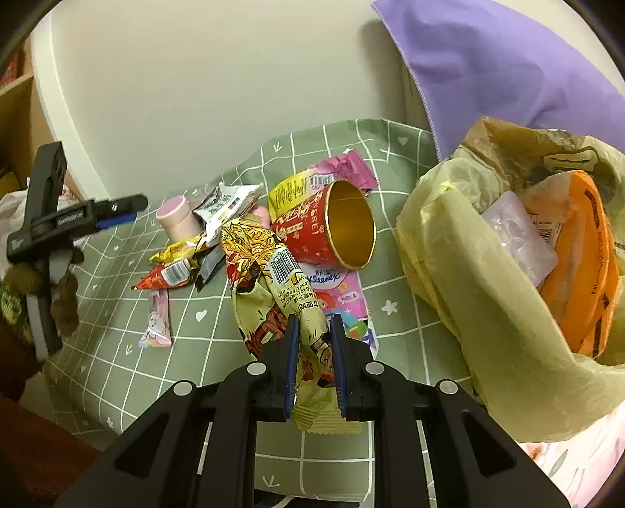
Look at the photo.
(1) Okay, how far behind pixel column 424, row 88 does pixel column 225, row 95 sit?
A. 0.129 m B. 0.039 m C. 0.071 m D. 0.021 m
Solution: C. 0.071 m
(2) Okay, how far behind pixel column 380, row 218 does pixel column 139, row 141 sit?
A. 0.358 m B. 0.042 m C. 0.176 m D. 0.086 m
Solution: D. 0.086 m
